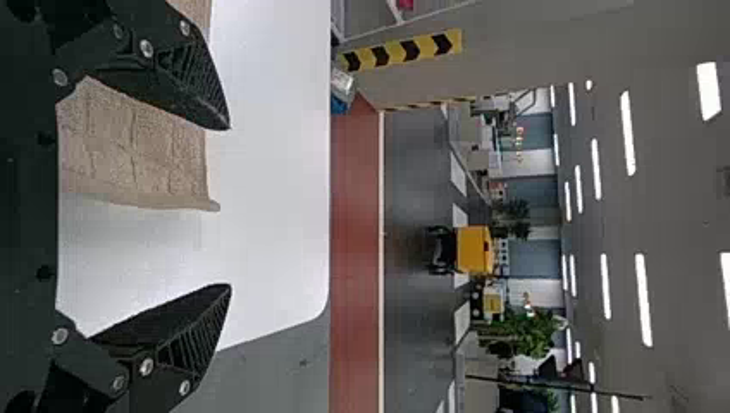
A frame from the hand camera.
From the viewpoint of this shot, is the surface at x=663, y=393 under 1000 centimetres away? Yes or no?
yes

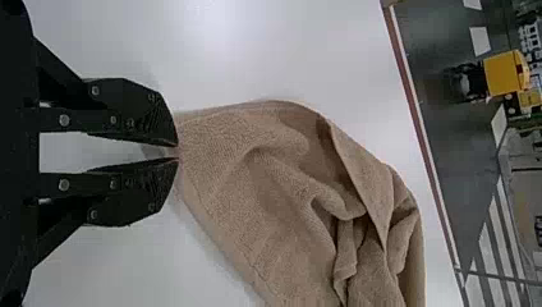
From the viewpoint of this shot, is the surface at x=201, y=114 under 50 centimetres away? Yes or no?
yes

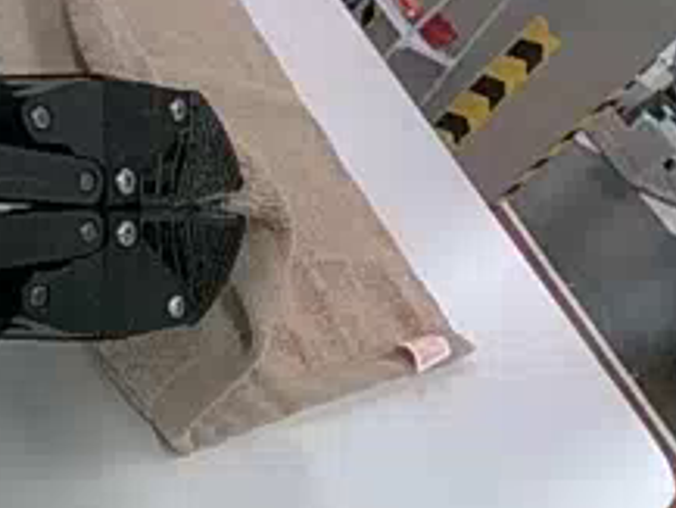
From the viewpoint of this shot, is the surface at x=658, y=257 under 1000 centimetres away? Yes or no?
yes

